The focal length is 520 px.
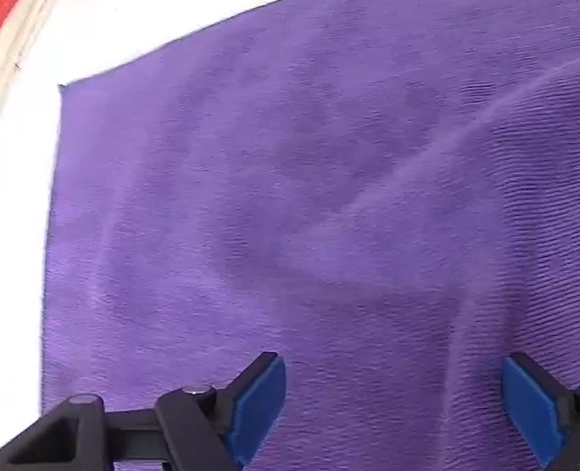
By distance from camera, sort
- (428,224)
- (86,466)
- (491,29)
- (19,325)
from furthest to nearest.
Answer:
(19,325), (491,29), (428,224), (86,466)

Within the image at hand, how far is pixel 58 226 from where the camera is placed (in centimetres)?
25.2

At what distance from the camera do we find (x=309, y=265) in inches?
7.35

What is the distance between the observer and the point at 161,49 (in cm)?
28.8

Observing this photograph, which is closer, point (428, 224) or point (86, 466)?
point (86, 466)

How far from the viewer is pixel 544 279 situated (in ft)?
0.499

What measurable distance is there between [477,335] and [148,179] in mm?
163

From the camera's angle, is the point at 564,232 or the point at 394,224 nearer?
the point at 564,232

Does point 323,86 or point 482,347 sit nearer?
point 482,347

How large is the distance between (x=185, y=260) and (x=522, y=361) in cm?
13.7

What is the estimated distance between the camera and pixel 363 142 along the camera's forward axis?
0.202 m

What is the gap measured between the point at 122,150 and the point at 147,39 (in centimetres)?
9.1

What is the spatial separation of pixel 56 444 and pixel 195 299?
11.7 centimetres

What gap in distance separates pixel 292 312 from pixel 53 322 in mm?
123

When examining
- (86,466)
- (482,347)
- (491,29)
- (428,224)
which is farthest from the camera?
(491,29)

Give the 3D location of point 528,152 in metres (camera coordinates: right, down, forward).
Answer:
(0.085, -0.031, 0.172)

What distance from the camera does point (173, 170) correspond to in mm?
235

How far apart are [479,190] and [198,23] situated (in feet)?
0.666

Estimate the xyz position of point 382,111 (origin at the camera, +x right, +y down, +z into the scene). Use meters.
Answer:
(0.037, -0.051, 0.206)

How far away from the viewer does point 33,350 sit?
228 millimetres

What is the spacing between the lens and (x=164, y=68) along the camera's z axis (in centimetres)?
27.6

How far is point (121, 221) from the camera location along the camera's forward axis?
233mm

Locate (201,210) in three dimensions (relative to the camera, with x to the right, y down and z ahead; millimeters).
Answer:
(-37, -11, 218)
